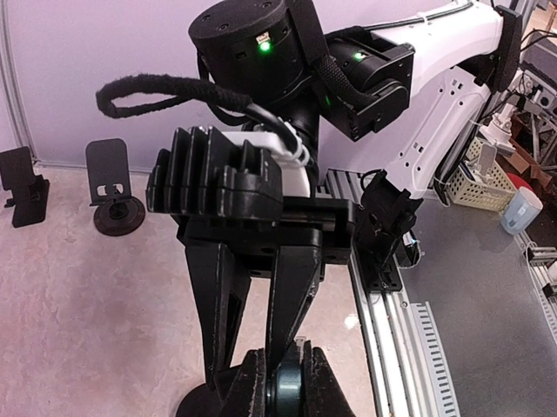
Is it pixel (287,260) or pixel (470,140) that's farther from the camera?

Pixel (470,140).

Who is nearer to the camera, pixel (469,56) or pixel (93,12)?

Pixel (469,56).

Need depth of pixel (83,34) from the camera.

Approx. 422 mm.

Tell me how far into the scene pixel (63,260) sits, measured from the camera.

Approx. 396 mm.

